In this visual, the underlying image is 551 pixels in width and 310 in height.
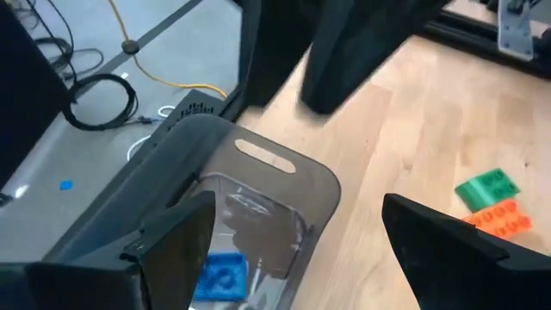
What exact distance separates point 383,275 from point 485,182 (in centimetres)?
15.8

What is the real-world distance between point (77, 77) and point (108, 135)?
0.407m

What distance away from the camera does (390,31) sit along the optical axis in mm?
86

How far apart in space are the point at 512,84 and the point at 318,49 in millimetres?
476

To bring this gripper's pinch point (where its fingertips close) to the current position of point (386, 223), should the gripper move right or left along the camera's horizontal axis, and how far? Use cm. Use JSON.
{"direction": "right", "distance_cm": 3.3}

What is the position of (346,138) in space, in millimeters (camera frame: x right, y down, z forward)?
(82, -23, 332)

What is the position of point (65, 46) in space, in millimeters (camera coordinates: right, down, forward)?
(-1142, -593, 1479)

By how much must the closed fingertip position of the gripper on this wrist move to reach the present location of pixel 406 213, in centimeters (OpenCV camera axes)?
(3.3, 0.0, -1.7)

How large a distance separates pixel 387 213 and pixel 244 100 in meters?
0.071

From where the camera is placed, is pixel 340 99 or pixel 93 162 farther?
pixel 93 162

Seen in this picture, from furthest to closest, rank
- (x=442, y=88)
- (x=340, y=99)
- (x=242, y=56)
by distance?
(x=442, y=88) > (x=242, y=56) > (x=340, y=99)

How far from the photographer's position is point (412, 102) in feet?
1.228

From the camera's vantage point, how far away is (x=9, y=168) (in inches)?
42.56

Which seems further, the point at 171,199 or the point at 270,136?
the point at 270,136

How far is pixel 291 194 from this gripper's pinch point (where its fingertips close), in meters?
0.176

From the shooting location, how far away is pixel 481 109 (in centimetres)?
37.9

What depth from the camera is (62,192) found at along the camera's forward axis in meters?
1.112

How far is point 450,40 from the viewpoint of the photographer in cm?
43.9

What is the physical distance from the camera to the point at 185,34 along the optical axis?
5.445 feet

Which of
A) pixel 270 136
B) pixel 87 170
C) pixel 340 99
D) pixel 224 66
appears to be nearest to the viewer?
pixel 340 99

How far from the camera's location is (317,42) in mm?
85

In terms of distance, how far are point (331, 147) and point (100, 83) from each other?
146.5 centimetres

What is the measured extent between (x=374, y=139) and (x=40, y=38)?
1.921 meters

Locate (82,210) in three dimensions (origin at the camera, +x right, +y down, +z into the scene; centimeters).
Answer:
(-77.0, 20.8, 108.6)

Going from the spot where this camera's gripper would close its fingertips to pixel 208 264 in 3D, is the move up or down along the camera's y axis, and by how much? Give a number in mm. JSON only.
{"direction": "down", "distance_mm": 65}

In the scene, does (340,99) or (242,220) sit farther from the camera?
(242,220)

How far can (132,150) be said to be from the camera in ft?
4.072
